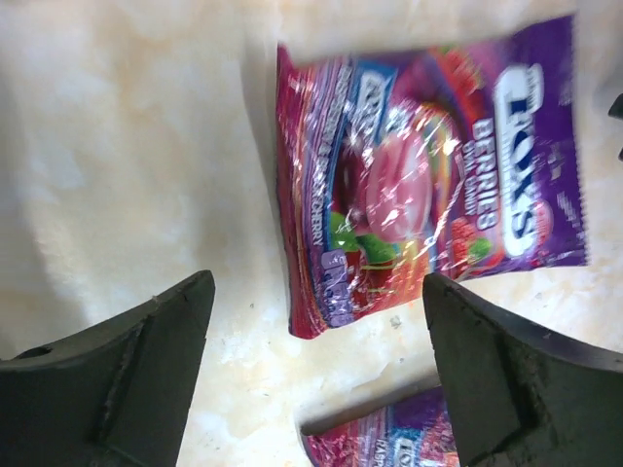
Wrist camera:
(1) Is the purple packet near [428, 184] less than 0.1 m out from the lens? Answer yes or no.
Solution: no
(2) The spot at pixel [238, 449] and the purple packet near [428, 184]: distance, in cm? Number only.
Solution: 17.1
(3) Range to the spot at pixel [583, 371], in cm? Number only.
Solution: 6.1
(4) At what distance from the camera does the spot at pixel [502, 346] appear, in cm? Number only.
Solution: 8.6
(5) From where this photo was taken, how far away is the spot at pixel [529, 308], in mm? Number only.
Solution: 243
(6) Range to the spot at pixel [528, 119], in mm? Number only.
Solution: 191
